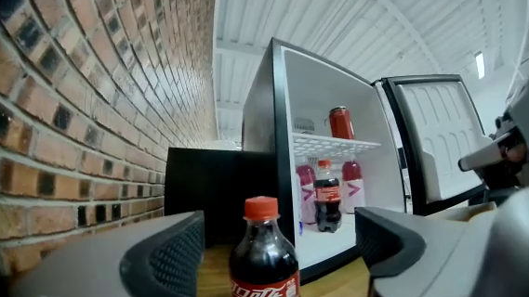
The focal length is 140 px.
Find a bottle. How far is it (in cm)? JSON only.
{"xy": [327, 200], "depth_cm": 27.3}
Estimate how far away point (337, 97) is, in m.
0.459
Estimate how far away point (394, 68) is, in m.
2.017
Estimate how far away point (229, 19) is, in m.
1.340
